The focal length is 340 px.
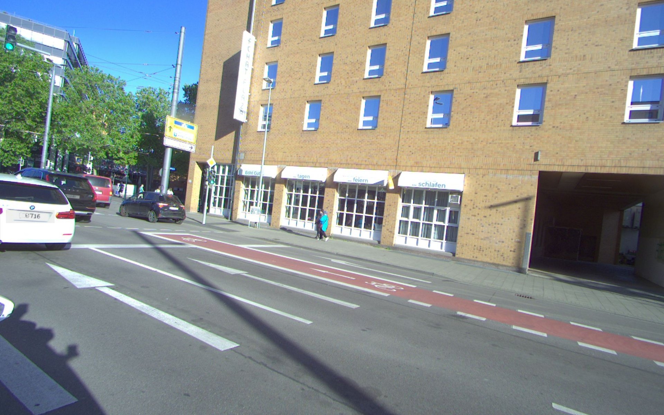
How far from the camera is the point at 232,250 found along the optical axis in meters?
11.1

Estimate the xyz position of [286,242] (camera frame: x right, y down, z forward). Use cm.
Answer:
(-215, 113, 1552)

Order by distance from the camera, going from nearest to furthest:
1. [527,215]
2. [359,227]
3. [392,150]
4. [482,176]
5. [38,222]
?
[38,222] < [527,215] < [482,176] < [392,150] < [359,227]

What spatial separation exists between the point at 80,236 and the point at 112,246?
2.31 metres

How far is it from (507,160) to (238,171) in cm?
1690

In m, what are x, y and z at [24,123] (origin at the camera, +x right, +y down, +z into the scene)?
(-43.67, -12.64, 48.27)

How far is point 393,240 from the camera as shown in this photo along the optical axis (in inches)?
699

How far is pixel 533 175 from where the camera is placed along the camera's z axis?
1465cm

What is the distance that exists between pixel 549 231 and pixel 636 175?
13463 mm

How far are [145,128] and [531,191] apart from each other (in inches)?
1982

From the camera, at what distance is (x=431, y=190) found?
56.0 feet

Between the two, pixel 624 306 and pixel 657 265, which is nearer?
pixel 624 306

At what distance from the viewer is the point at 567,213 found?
90.7ft

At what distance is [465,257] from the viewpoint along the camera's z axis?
15897 mm

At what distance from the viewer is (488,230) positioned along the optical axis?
50.7ft

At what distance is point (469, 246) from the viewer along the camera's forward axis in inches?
624

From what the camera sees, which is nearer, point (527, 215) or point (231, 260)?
point (231, 260)

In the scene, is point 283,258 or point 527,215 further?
point 527,215

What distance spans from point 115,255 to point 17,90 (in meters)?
56.2

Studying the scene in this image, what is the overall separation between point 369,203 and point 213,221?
10066 mm

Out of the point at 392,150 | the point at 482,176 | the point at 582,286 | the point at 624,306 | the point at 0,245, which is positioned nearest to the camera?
the point at 0,245

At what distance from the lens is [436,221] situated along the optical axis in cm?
1696

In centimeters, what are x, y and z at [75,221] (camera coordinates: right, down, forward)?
(-503, 9, 667)
